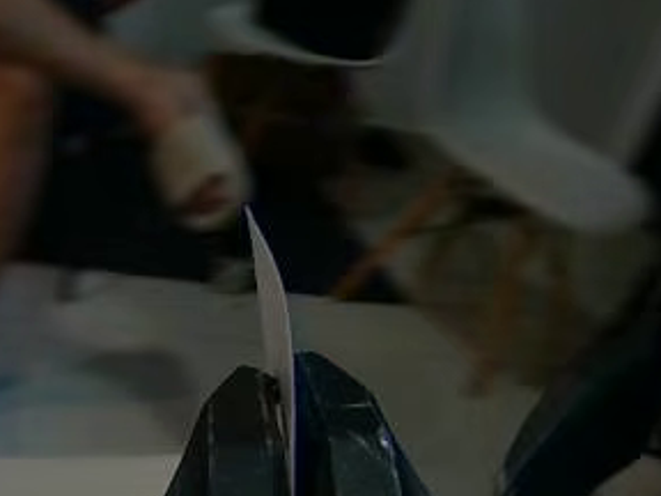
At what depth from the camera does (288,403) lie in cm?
8.8

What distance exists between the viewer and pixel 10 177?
103.7 cm

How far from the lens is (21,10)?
99.3cm

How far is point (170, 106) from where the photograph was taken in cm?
105.8

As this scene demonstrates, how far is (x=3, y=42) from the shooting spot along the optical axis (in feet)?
3.269

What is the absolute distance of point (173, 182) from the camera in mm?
1061

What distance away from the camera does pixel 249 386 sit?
0.090m
